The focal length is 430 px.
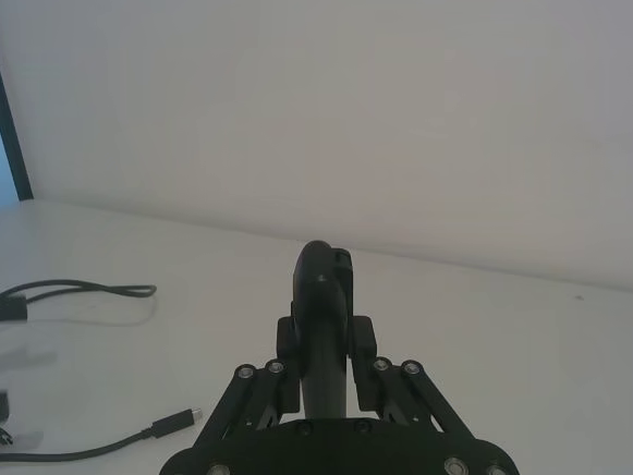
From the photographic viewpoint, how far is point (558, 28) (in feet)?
1.452

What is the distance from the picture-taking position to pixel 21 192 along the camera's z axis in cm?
75.1

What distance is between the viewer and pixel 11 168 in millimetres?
727

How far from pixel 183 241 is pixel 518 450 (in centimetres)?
44.8

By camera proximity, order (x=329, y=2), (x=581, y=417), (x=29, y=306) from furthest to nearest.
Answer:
(x=329, y=2)
(x=29, y=306)
(x=581, y=417)

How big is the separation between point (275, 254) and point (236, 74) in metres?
0.241

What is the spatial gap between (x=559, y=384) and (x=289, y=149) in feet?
1.346

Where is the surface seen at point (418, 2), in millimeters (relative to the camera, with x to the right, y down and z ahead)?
(111, -255, 465)

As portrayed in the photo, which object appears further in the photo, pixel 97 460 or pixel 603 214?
pixel 603 214

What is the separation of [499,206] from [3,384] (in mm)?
545

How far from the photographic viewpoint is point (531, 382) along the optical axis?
36.9cm

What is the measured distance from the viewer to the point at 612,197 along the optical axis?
498mm

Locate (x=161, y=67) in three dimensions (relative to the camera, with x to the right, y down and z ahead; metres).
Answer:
(-0.213, -0.235, 0.583)

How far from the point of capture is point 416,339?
41.0 centimetres

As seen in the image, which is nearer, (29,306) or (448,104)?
(29,306)

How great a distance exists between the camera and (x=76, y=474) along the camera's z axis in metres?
0.275

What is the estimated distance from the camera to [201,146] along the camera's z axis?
0.624 metres

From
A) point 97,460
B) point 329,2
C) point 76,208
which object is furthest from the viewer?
point 76,208

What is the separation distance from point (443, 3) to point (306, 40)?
6.26 inches

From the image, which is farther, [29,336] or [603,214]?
[603,214]

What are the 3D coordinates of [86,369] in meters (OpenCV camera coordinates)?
(-0.194, 0.112, 0.354)

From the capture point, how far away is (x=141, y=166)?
2.207 feet

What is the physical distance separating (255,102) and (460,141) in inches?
10.50
